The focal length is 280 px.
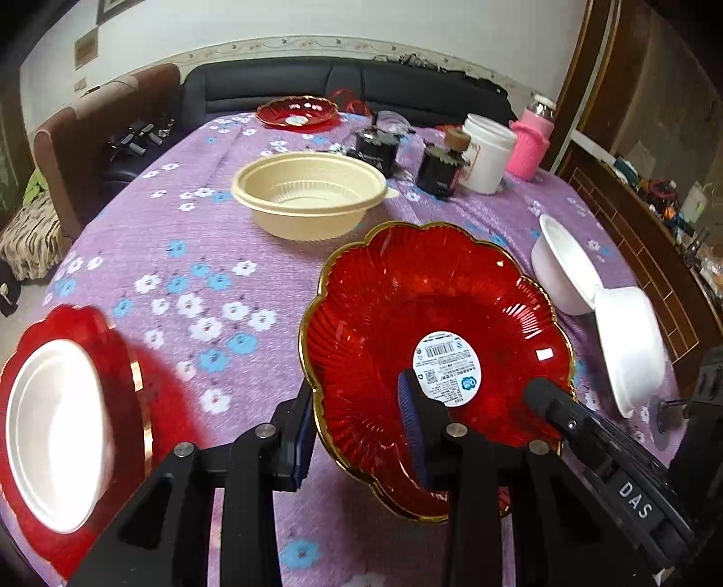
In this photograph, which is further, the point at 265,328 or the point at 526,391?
the point at 265,328

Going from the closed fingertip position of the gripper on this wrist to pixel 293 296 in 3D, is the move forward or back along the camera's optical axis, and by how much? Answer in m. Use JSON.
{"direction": "forward", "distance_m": 0.084}

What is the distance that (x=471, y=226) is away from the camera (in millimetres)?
307

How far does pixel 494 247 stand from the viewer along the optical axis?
0.533ft

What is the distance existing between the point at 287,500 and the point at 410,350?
115 millimetres

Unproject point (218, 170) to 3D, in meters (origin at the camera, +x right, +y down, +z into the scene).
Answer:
(-0.200, -0.188, 0.321)

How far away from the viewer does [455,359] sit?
0.490 feet

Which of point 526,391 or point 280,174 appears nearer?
point 526,391

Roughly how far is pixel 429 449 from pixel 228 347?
0.158 meters

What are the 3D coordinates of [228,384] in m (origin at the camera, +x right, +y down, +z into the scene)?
(-0.088, 0.054, 0.164)

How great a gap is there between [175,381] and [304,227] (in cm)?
15.3

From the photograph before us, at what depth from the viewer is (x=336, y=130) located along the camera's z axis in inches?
17.01

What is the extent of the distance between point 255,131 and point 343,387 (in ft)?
1.654

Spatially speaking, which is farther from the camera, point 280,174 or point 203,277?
point 280,174

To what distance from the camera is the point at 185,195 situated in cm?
27.8

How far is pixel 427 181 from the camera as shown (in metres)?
0.332

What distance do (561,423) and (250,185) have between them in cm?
31.1

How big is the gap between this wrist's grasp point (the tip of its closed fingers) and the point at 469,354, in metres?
0.068

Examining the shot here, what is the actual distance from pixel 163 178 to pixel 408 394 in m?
0.420

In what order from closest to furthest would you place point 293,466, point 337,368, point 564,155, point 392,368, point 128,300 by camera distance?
1. point 293,466
2. point 337,368
3. point 392,368
4. point 128,300
5. point 564,155

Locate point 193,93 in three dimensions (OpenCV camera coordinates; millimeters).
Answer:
(-865, -1087, 918)

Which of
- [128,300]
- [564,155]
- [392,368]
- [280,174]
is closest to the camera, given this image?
[392,368]

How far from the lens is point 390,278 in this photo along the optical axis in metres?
0.152

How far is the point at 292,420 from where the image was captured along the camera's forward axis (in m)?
0.083

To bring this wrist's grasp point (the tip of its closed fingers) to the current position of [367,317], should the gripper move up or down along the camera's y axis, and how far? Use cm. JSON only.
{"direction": "up", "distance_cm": 2.8}

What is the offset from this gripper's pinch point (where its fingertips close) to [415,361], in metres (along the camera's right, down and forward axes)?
(0.029, -0.004, 0.014)

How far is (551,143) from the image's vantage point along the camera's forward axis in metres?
1.125
